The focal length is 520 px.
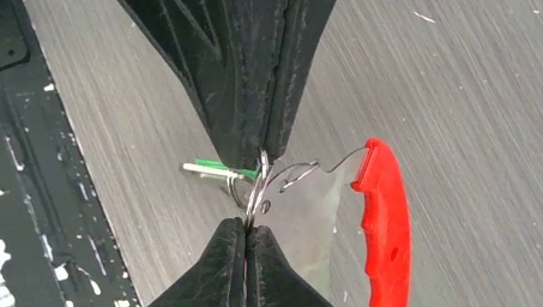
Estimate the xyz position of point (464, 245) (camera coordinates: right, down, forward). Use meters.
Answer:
(0.186, 0.089, 0.503)

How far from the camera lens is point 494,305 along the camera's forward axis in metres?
0.494

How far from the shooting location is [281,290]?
9.2 centimetres

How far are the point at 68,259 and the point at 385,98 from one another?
0.342 meters

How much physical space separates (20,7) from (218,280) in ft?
1.671

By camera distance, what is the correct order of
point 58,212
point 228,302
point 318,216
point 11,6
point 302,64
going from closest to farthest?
point 228,302 < point 302,64 < point 318,216 < point 58,212 < point 11,6

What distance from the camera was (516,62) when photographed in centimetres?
54.7

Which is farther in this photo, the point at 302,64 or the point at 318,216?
the point at 318,216

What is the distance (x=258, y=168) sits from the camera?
14.7 cm

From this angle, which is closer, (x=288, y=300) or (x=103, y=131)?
(x=288, y=300)

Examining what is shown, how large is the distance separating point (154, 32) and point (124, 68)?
393mm

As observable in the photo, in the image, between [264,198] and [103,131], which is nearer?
[264,198]

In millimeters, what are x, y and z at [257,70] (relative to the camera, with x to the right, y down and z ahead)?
(-3, -19, 122)

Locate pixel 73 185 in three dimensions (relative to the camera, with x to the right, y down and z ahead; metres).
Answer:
(-0.186, 0.030, 0.481)

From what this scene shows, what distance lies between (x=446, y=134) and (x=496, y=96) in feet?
0.228

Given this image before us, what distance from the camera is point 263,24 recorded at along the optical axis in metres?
0.112

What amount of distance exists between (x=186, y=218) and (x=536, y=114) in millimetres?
369

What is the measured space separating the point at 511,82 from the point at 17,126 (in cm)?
49.5

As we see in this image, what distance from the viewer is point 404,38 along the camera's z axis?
0.542 m

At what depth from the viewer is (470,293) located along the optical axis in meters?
0.495

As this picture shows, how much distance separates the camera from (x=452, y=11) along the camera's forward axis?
0.553m

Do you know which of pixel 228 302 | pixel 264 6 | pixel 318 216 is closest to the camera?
pixel 228 302

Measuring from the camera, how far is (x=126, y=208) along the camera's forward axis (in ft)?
1.583
